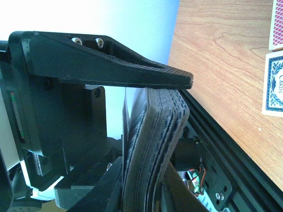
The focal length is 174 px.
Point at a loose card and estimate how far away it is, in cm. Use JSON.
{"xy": [274, 84], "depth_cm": 17.1}
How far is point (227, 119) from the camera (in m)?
0.266
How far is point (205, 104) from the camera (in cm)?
32.5
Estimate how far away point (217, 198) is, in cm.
27.3
